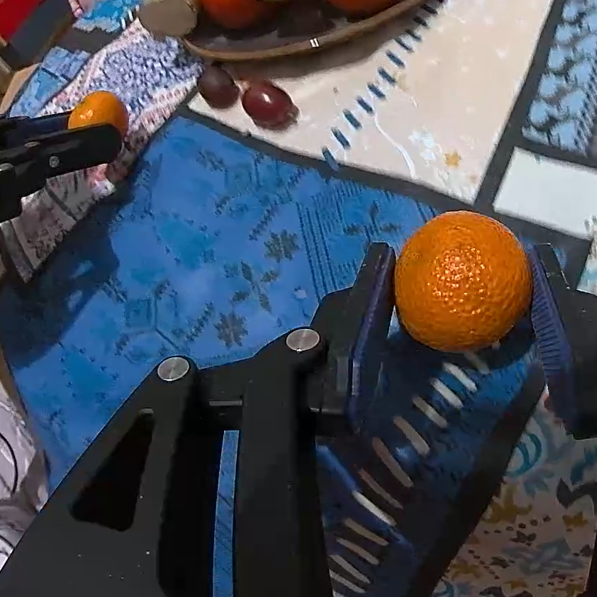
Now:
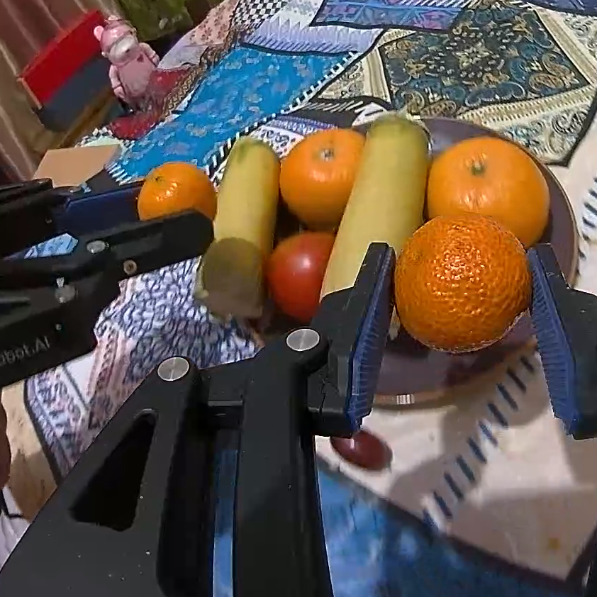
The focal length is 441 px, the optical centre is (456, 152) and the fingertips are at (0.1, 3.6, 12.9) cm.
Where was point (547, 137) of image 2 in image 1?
out of view
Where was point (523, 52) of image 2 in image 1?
out of view
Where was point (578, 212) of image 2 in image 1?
out of view
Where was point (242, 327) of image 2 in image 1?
[180, 45]
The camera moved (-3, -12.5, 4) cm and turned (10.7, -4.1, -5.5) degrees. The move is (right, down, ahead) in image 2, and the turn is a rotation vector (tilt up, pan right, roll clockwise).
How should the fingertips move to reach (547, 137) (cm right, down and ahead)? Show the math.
In image 1: out of view, so can't triangulate
Depth by eye: about 30.4 cm
Right of the camera = (x - centre x) * depth / focal length = (547 - 456) * 30.4 / 441 = 6.3 cm
Down from the camera = (y - centre y) * depth / focal length = (137 - 152) * 30.4 / 441 = -1.0 cm
Offset = (right, down, depth) - fingertips = (6.3, -1.0, 30.4) - (0.1, 3.6, 12.9) = (6.2, -4.6, 17.5) cm
Between the fingers? no
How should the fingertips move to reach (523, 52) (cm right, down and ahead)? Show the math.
In image 1: out of view, so can't triangulate
Depth by eye: about 35.7 cm
Right of the camera: about 5.5 cm
Down from the camera: about -8.3 cm
Offset = (right, down, depth) - fingertips = (5.5, -8.3, 35.7) - (0.1, 3.6, 12.9) = (5.4, -11.9, 22.8) cm
Between the fingers? no
